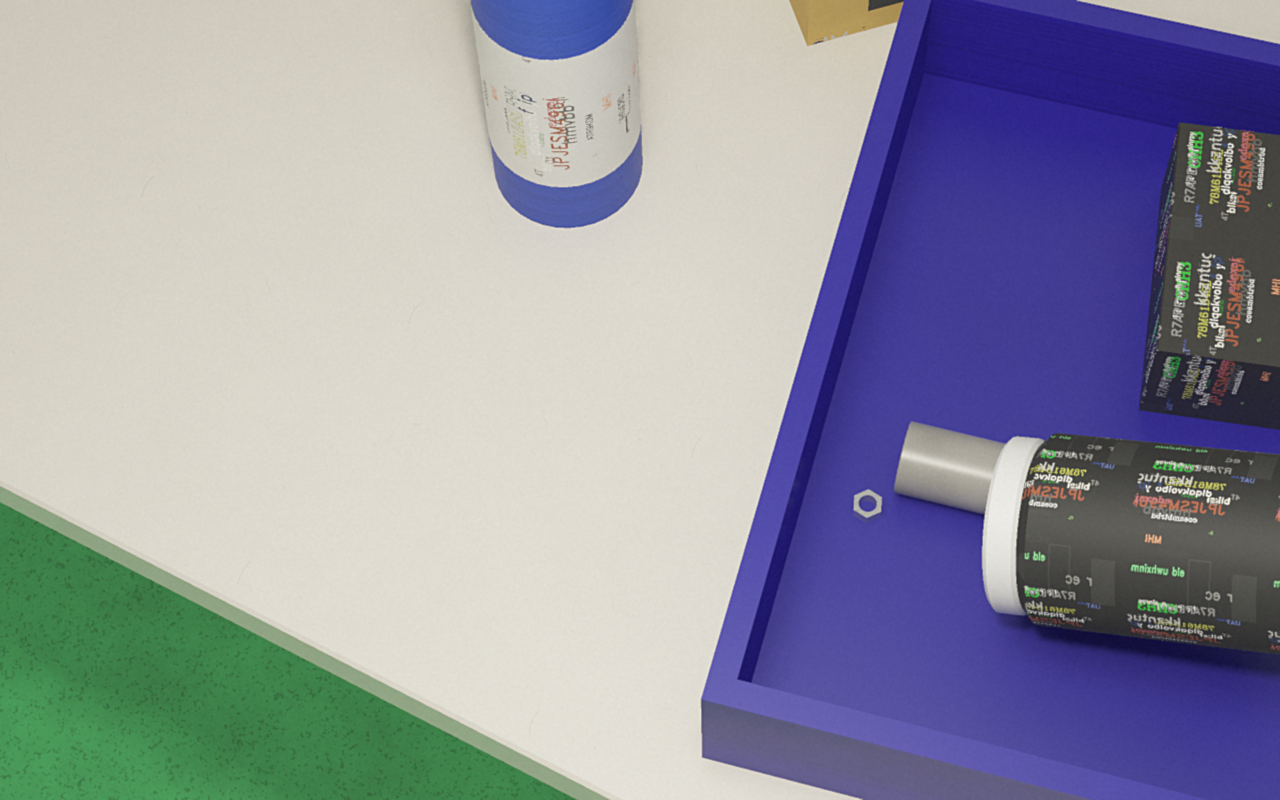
[request] The point at <639, 5> from the nut at pixel <871, 498>, distance? Give it in metres.
[reply] ~0.31 m
[request] The point at <428, 249> from the jar at pixel <1137, 539>, distance? Give it in metres.
[reply] ~0.40 m
[request] The point at <1274, 71> from the point at <335, 524>, distance? Give it in metres.
[reply] ~0.50 m
[request] The point at <1060, 423> from the point at <318, 682>, distance? Give it in metres.
[reply] ~0.90 m
[request] Looking at this photo, what's the depth of the jar at pixel <1137, 539>? Give it in metres.
[reply] ~1.18 m
[request] Please report how much more distance separates the camera from the point at <318, 682> than from the point at <639, 5>. Give it in metres.
[reply] ~0.64 m
[request] How far back from the lens is the nut at pixel <871, 498>? Give it in metres.
[reply] ~1.31 m
